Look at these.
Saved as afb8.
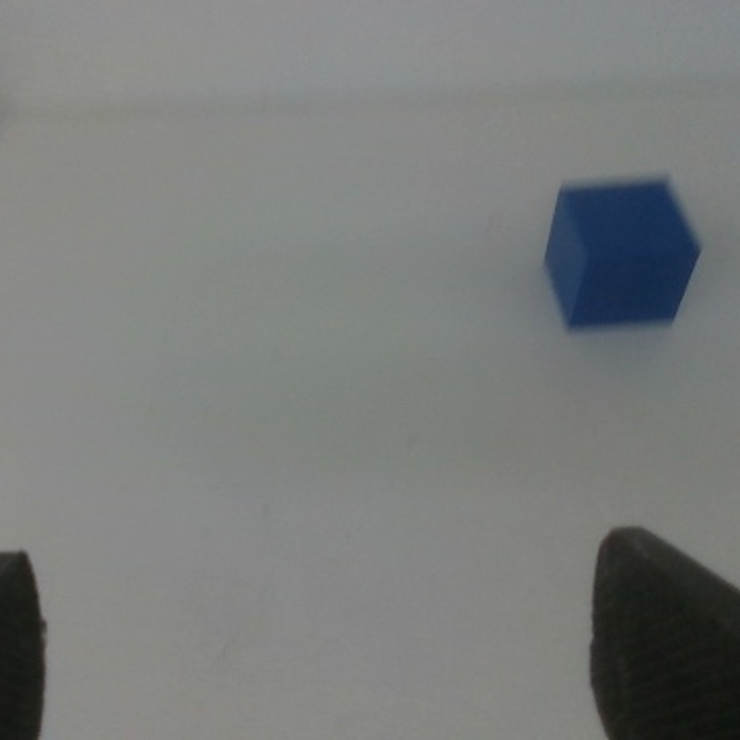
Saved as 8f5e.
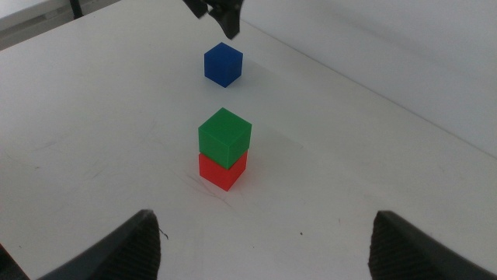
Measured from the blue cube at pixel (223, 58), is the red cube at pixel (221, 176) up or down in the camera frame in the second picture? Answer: Down
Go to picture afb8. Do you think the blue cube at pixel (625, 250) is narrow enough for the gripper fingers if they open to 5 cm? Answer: No
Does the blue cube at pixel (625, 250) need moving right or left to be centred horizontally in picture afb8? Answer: Left
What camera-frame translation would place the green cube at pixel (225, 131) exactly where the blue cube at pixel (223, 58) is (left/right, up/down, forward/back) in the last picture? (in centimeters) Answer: 2 cm left / 14 cm up / 19 cm forward
